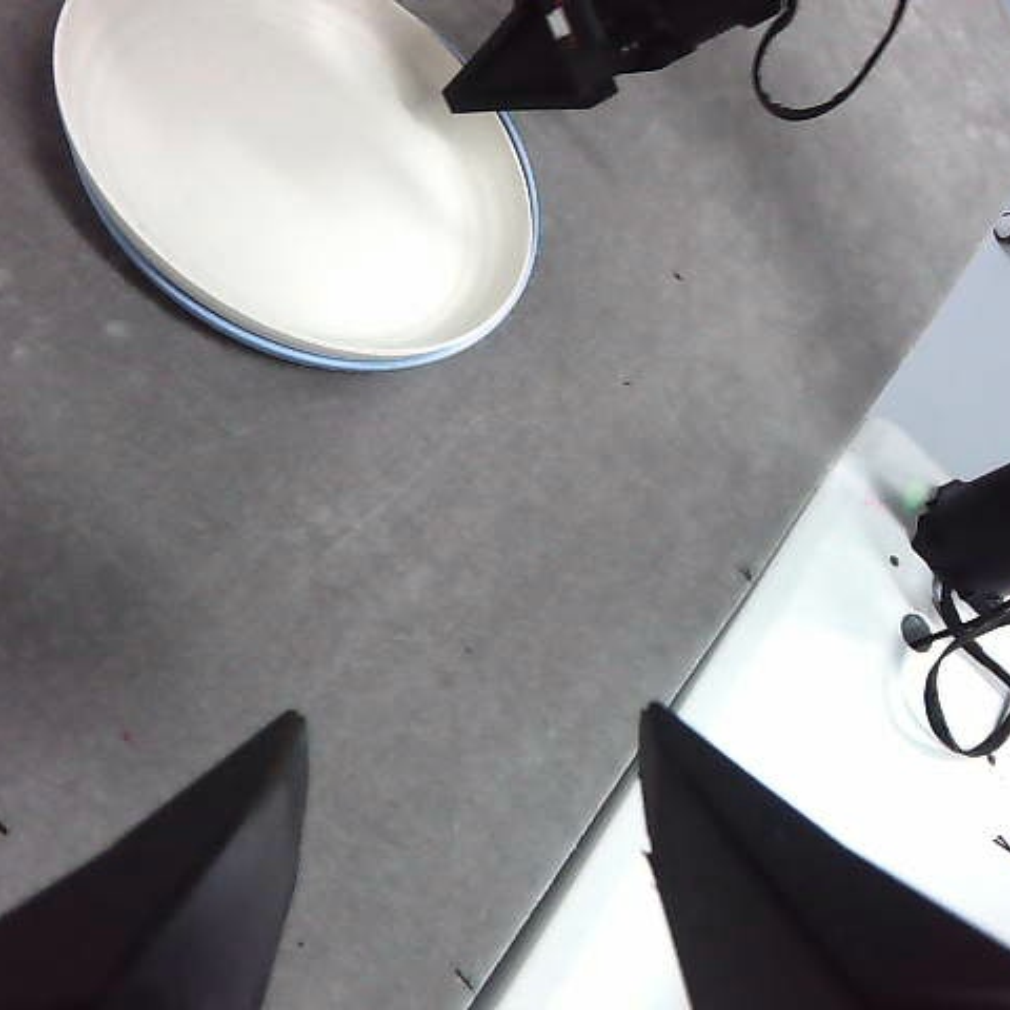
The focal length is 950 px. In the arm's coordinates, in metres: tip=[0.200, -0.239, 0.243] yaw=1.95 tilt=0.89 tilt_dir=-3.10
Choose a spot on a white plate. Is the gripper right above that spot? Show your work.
White plate: at (272, 148)
Where the gripper would land: (221, 889)
Offset right in the picture ≈ -0.017 m (measured parallel to the ground, though from here the point appears right of the landing spot)
Offset up in the picture ≈ 0.293 m
Picture right, in the arm's axes = (cos(yaw), sin(yaw)) = (cos(1.95), sin(1.95)) = (-0.370, 0.929)
Picture up, in the arm's axes = (-sin(yaw), cos(yaw)) = (-0.929, -0.370)
Move = offset right × picture right + offset up × picture up = -0.017 × (-0.370, 0.929) + 0.293 × (-0.929, -0.370) = (-0.266, -0.124) m
Target = tip + move = (0.200, -0.239) + (-0.266, -0.124) = (-0.066, -0.363) m
Distance to move = √((-0.266)² + (-0.124)²) = 0.293 m
Lined up (within 0.02 m)? 0.293 ≥ 0.02, so no
